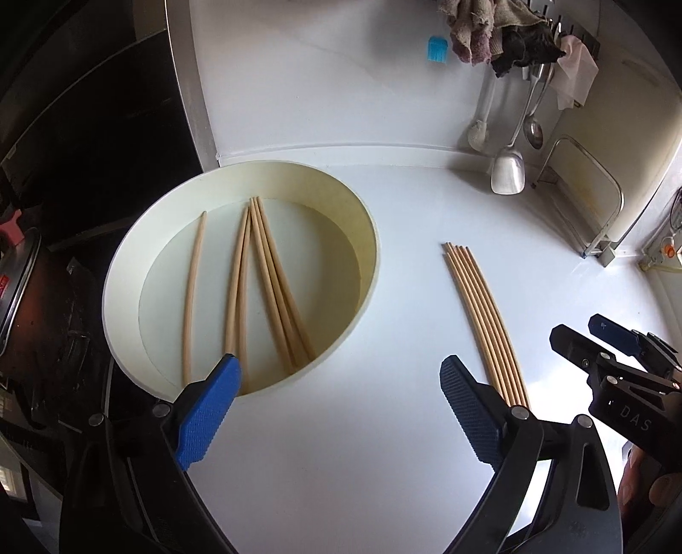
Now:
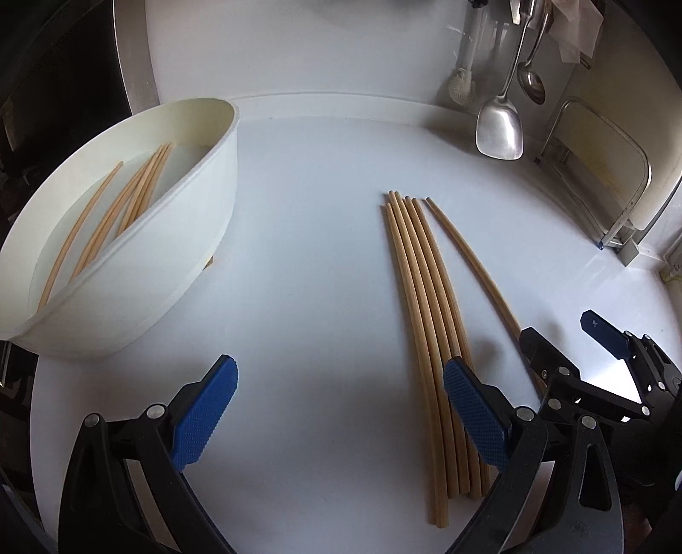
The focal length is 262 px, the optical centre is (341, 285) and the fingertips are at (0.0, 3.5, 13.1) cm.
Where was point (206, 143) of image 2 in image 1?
[294, 200]
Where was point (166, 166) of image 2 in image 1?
[268, 218]
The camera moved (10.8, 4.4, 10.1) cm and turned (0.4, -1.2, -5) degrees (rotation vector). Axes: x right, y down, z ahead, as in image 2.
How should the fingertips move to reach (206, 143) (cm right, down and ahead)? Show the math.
In image 1: (294, 200)
Lens distortion: too large to triangulate
Estimated depth ≈ 22.3 cm
Right of the camera ≈ -14.4 cm
Down from the camera ≈ -15.1 cm
Offset = (right, down, depth) − fingertips = (-14.4, -15.1, 22.3) − (0.0, 3.5, 13.1) = (-14.4, -18.6, 9.2) cm
Is that point where the fingertips would close? no
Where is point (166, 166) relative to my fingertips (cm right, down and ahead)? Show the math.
In image 1: (268, 218)
Lens distortion: too large to triangulate
Estimated depth ≈ 20.4 cm
Right of the camera ≈ -18.0 cm
Down from the camera ≈ -12.2 cm
Offset = (right, down, depth) − fingertips = (-18.0, -12.2, 20.4) − (0.0, 3.5, 13.1) = (-18.0, -15.7, 7.3) cm
Is that point where the fingertips would close? no
